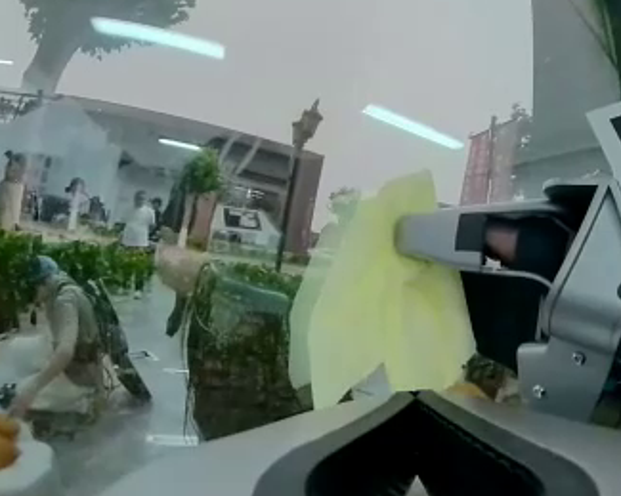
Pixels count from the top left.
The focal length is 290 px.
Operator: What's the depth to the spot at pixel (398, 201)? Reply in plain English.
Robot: The spot at pixel (398, 201) sits 0.181 meters from the camera.
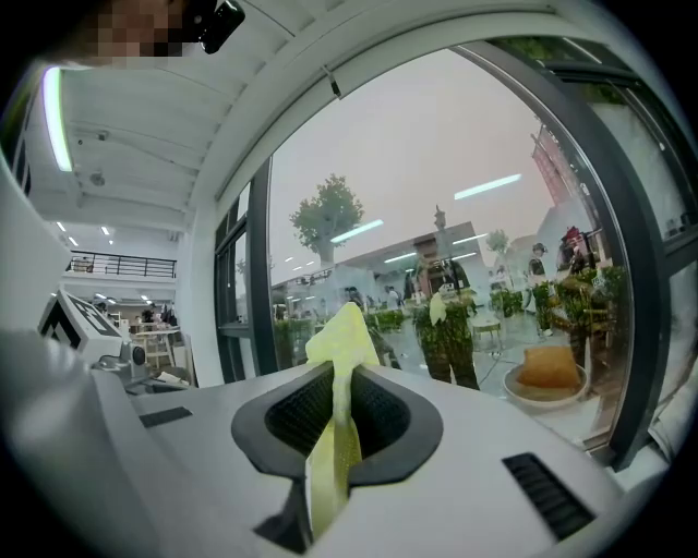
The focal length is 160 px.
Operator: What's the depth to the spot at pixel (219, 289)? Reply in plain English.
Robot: The spot at pixel (219, 289) sits 1.374 meters from the camera.
